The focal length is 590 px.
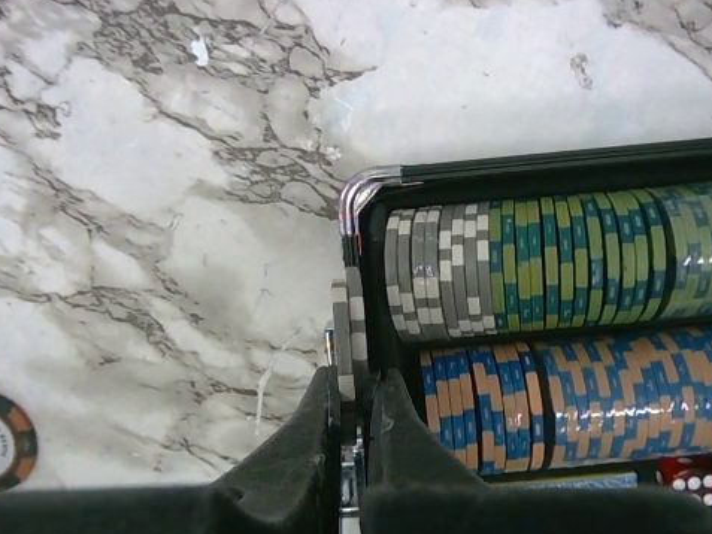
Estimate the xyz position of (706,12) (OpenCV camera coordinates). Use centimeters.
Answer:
(11.7, -8.5, 19.2)

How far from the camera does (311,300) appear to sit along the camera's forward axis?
0.208 metres

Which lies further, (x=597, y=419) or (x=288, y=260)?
(x=288, y=260)

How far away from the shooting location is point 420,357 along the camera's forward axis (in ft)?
0.567

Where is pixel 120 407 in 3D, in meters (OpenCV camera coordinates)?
(-0.086, 0.052, 0.216)

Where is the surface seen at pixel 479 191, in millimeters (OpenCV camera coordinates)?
(36, -22, 170)

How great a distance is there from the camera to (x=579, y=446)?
15.9cm

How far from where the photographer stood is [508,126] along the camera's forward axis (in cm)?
19.9

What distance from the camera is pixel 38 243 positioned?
21.3 centimetres

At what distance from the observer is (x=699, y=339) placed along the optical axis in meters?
0.164

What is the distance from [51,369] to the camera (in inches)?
8.51

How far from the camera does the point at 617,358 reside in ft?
0.532

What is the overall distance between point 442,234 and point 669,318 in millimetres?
72

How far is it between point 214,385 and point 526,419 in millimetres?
113

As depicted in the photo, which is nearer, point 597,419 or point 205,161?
point 597,419

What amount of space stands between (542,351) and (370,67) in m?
0.109

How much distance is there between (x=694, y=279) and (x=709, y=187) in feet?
0.094

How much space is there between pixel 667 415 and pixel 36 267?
21.2cm

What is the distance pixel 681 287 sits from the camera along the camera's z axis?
0.155 meters

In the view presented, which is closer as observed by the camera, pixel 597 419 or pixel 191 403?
pixel 597 419

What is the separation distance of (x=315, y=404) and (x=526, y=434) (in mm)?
74
